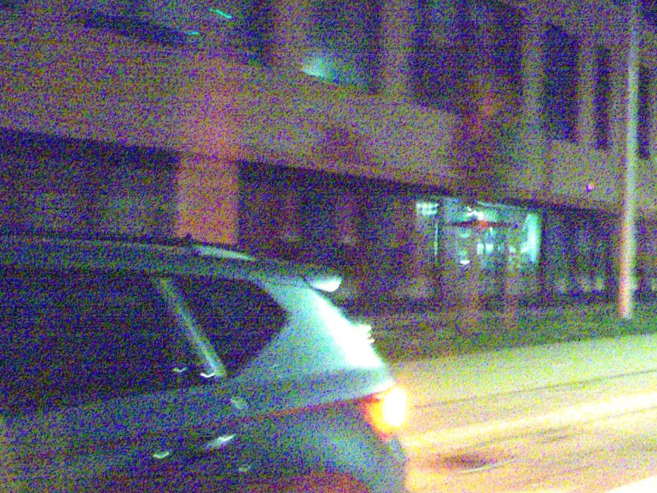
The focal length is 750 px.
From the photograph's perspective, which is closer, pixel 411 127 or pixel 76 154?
pixel 76 154

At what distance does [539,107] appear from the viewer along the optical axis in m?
18.5

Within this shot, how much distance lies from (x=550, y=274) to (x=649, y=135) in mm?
5315

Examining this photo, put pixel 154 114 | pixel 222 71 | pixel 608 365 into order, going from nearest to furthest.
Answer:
pixel 222 71, pixel 608 365, pixel 154 114

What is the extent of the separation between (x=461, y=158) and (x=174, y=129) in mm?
5032

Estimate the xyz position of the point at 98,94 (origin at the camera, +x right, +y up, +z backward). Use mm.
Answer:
(-3449, 2242, -12160)

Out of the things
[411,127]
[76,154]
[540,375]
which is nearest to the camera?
[540,375]

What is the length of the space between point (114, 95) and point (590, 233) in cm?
1640

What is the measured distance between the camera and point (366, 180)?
57.2 feet

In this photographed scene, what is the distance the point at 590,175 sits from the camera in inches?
785

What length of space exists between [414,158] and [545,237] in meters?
7.60

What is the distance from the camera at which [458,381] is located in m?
8.46

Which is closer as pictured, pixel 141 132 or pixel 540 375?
pixel 540 375

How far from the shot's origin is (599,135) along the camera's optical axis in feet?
68.0

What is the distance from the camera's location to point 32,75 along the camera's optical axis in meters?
11.7

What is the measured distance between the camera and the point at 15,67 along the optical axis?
1153cm

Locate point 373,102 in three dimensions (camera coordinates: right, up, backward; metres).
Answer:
(0.94, 2.78, -15.18)

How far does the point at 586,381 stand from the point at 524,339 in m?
4.47

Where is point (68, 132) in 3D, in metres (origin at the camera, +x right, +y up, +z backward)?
(-4.31, 1.85, -13.44)

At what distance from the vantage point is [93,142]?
45.7ft

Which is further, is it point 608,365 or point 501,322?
point 501,322

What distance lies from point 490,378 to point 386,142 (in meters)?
7.64

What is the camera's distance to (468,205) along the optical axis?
14.0 m
